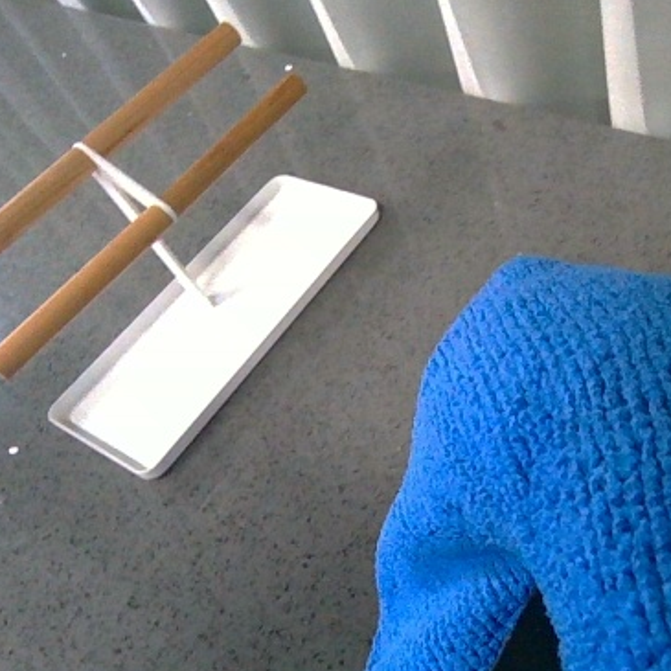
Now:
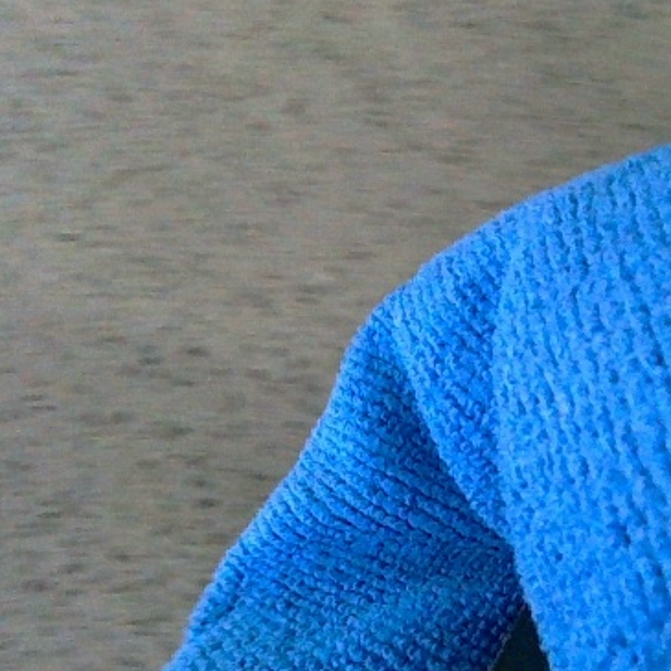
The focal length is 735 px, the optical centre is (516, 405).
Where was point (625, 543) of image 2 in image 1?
moved
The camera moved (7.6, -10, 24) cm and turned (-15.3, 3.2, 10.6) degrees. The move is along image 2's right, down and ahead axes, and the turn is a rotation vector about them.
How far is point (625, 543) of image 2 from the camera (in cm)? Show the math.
In image 1: it moved, so can't triangulate
Depth by eye: about 6.0 cm
